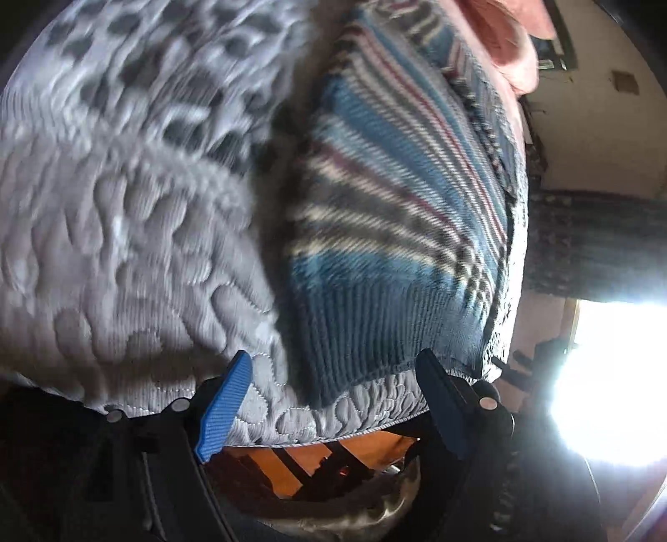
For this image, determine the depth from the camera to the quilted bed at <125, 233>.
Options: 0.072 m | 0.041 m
0.072 m
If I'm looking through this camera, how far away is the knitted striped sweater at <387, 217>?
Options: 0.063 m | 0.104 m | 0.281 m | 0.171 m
0.171 m
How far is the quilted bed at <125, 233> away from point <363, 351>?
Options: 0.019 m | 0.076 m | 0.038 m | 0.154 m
0.154 m
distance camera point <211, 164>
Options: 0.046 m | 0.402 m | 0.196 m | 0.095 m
0.095 m
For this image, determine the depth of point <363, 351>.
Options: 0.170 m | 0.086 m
0.170 m
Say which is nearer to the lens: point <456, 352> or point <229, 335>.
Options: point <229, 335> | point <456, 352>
point <229, 335>
